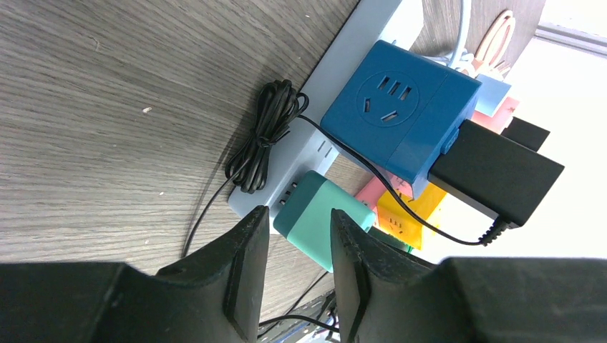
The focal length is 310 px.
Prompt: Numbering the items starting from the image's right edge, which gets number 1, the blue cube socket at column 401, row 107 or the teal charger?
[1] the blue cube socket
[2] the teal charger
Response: [1]

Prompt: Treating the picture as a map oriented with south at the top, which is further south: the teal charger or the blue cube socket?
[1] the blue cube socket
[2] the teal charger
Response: [1]

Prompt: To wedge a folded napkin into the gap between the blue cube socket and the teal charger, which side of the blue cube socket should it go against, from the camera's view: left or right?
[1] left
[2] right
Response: [1]

